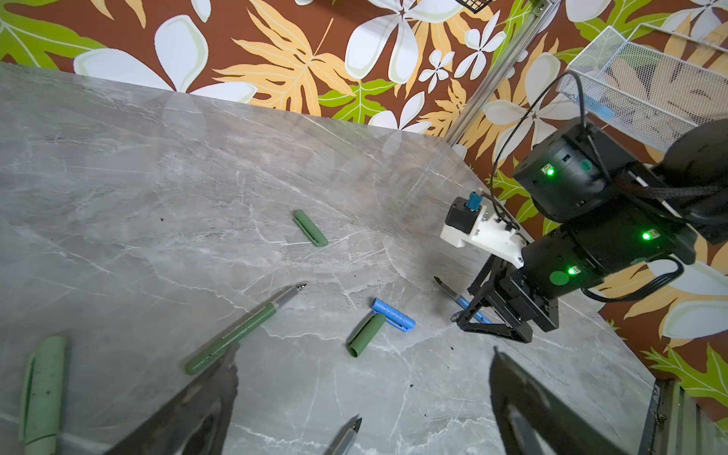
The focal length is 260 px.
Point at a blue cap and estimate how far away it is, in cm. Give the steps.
Pixel: (398, 318)
Edge pixels: (373, 304), (413, 328)
Size in pixels = √((413 - 373)² + (328 - 304)²) = 47 px
Actual size ≈ 5.6 cm
Distance from the camera = focal length · actual size / size in pixels = 260 · 5.6 / 47 = 31.0 cm
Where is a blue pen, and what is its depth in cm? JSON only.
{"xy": [448, 289], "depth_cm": 38.8}
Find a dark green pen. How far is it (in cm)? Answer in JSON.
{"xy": [248, 324], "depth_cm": 23.4}
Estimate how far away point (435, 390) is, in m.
0.28
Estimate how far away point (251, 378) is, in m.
0.22
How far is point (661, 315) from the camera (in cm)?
52.0
